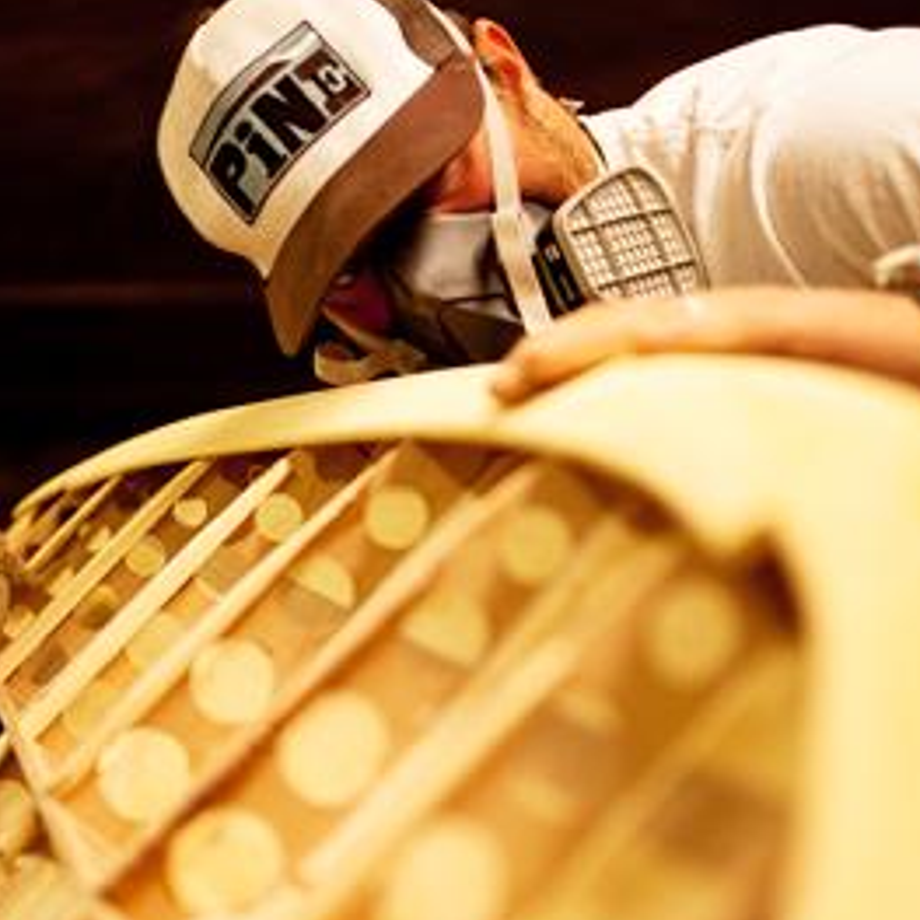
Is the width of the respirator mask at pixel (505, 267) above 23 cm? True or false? false
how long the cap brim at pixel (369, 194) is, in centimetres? 18
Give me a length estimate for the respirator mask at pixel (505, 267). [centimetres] 20
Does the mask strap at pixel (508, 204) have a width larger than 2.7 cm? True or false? false
